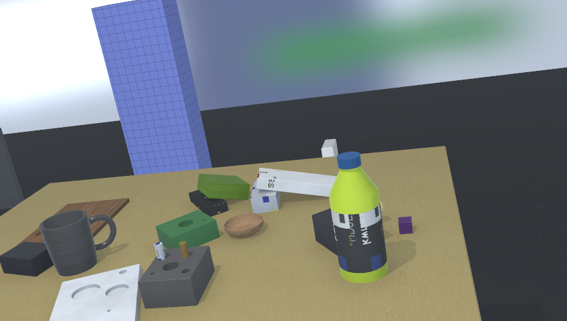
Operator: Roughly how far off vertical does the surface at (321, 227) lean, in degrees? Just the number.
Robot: 0
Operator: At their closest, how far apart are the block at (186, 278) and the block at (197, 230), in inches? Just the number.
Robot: 2.3
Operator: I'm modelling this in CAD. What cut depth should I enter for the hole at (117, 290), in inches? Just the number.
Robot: 0.2
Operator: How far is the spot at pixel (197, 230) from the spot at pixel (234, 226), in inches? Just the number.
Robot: 2.8
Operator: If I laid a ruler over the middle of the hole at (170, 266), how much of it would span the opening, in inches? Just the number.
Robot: 0.9
